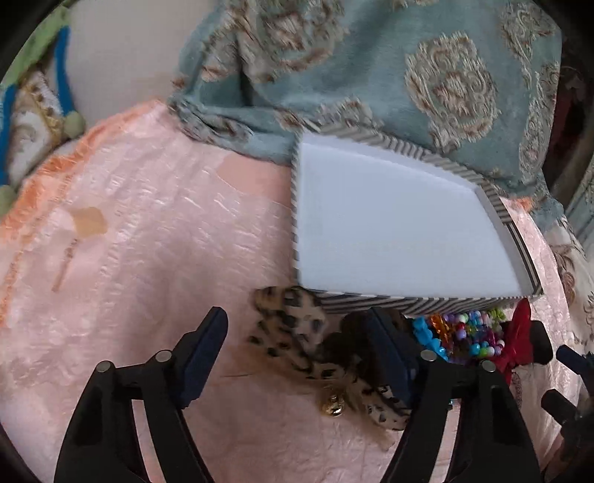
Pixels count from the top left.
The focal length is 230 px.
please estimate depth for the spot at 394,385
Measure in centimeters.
~7 centimeters
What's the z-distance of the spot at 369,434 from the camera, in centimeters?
~10 centimeters
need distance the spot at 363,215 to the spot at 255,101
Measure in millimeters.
~238 millimeters
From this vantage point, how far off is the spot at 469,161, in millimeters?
~314 millimeters
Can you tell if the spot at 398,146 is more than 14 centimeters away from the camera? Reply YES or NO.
YES
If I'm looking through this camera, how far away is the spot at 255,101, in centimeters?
~29 centimeters
